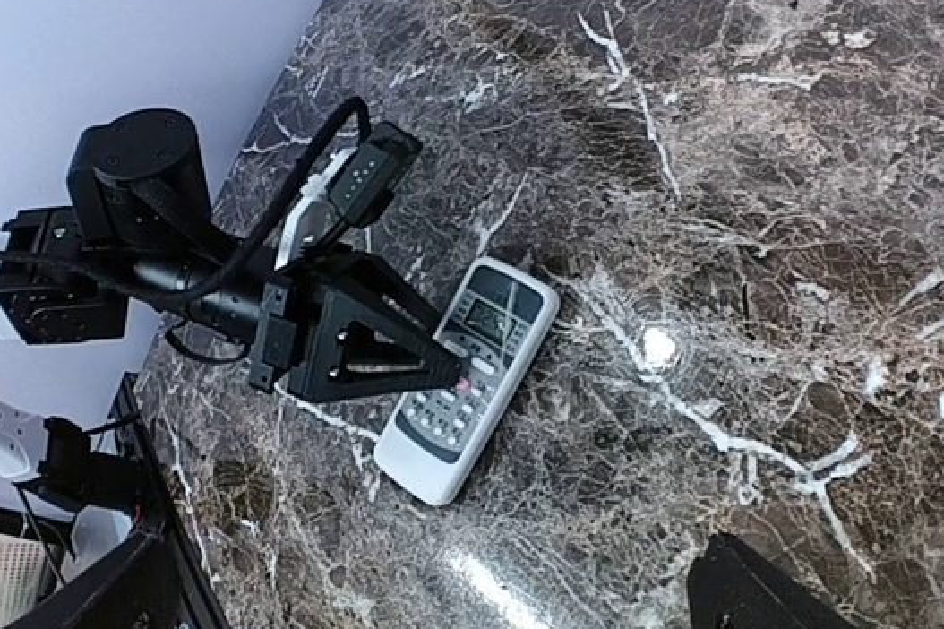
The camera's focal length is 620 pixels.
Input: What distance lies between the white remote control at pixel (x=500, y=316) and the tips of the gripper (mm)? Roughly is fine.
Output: 233
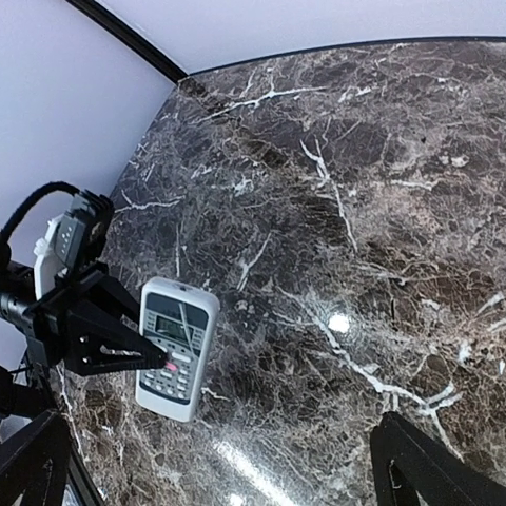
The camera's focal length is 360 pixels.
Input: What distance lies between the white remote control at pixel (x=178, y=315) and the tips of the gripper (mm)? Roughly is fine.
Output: 149
